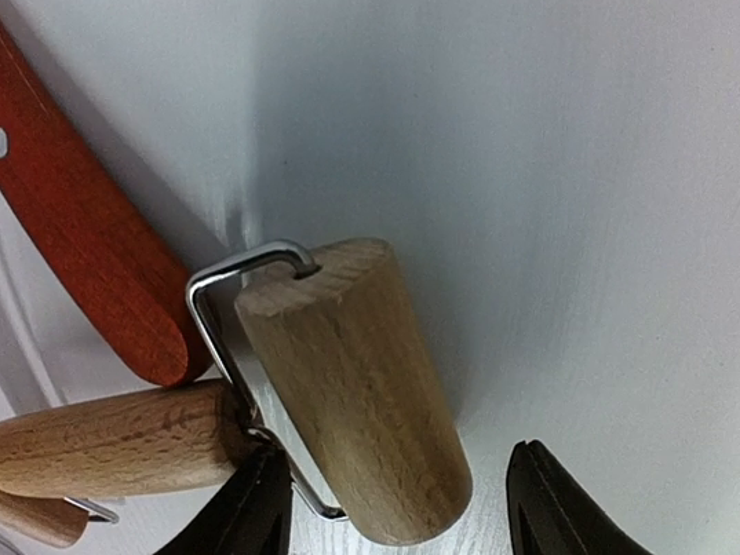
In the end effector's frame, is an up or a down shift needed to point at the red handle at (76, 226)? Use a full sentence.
In the tool frame, the vertical direction toward the red handle at (76, 226) is up.

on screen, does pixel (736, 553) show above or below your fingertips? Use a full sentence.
Pixel (736, 553) appears below the fingertips in the photo.

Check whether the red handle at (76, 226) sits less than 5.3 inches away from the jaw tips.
yes

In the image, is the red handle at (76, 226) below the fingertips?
No.

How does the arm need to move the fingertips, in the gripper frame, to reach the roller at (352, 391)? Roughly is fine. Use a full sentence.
The end effector reaches the roller at (352, 391) with its fingertips after moving 0 inches left, 1 inch up and 0 inches back.

